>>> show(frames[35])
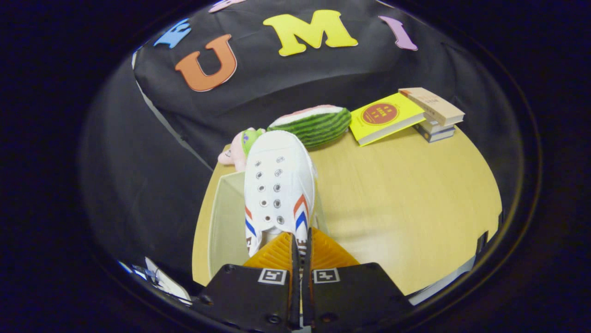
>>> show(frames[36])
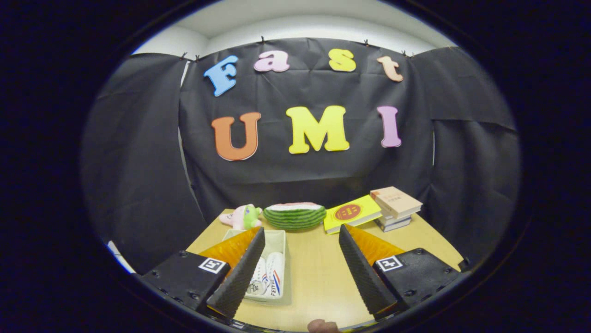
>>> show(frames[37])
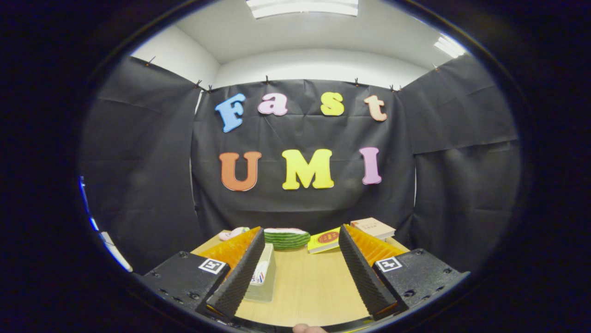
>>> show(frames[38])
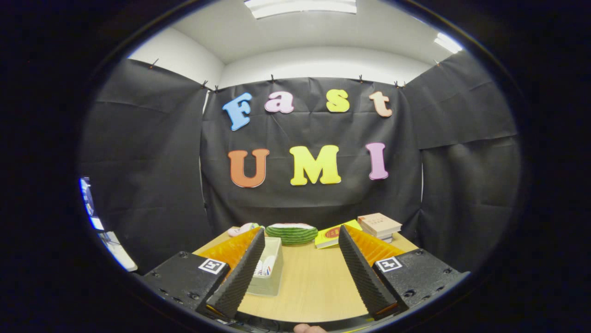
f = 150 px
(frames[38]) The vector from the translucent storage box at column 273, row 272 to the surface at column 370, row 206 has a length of 895 millimetres.
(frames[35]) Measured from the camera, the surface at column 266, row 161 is 167 millimetres away.
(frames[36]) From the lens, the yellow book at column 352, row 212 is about 648 millimetres away.
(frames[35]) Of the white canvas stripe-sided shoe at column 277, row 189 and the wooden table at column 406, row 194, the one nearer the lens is the white canvas stripe-sided shoe.
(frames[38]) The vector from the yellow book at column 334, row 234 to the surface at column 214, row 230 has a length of 1029 millimetres.
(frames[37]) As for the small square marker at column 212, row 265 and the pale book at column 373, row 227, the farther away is the pale book.
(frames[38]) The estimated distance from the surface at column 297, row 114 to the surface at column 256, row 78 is 768 millimetres.
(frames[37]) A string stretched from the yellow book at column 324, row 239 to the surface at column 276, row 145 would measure 784 millimetres.
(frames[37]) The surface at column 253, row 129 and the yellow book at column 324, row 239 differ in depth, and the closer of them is the yellow book at column 324, row 239.
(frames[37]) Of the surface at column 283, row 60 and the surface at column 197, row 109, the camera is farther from the surface at column 283, row 60.
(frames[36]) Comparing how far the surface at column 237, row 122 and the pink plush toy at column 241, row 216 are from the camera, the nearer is the pink plush toy at column 241, row 216.
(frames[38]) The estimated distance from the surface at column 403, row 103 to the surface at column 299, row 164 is 1107 millimetres.
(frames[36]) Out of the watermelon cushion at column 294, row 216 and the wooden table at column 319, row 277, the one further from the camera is the watermelon cushion.
